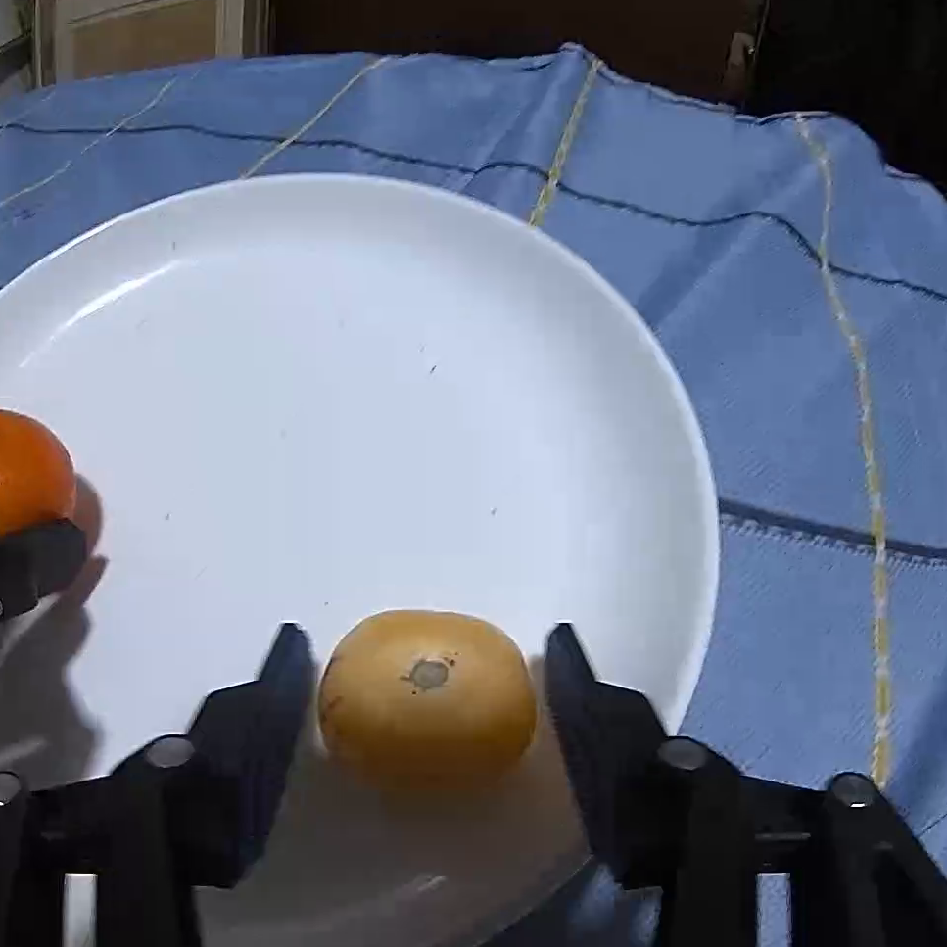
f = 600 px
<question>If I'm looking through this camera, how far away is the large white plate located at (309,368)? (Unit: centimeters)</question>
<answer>19 cm</answer>
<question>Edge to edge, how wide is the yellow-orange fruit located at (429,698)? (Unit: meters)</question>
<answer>0.04 m</answer>
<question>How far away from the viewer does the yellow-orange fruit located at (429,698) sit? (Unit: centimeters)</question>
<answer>10 cm</answer>
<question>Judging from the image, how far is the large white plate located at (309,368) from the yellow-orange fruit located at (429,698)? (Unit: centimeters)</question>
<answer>12 cm</answer>
